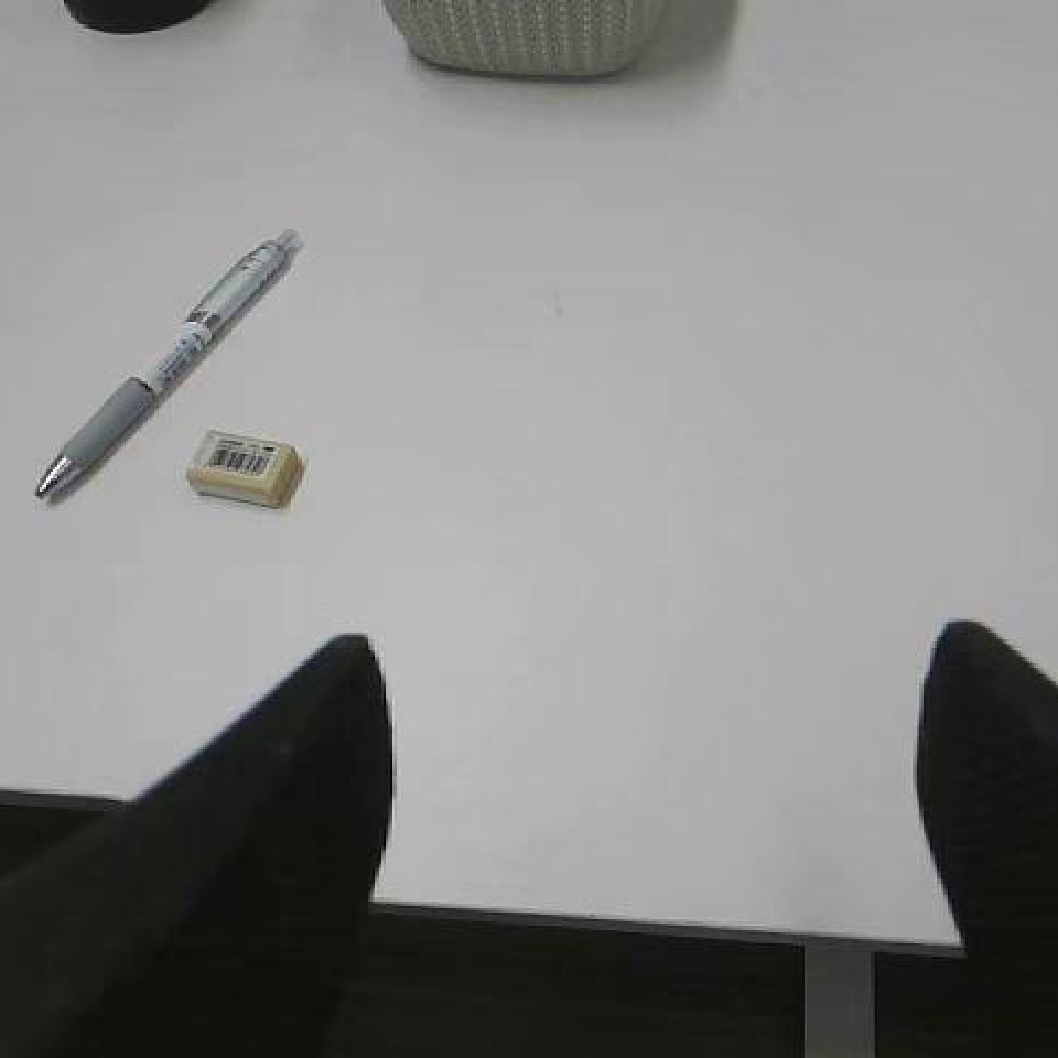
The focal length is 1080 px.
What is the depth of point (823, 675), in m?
0.353
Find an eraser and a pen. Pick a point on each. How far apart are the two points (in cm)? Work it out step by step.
Eraser: pixel (247, 466), depth ~ 38.3 cm
Pen: pixel (168, 366), depth ~ 41.3 cm
Difference in the image plane ~ 5.6 cm
Depth difference = 41.3 - 38.3 = 3.0 cm
Straight-line distance = sqrt(difference in the image plane**2 + depth difference**2) = sqrt(5.6**2 + 3.0**2) = 6.4 cm
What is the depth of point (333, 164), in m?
0.484
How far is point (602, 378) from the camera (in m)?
0.419
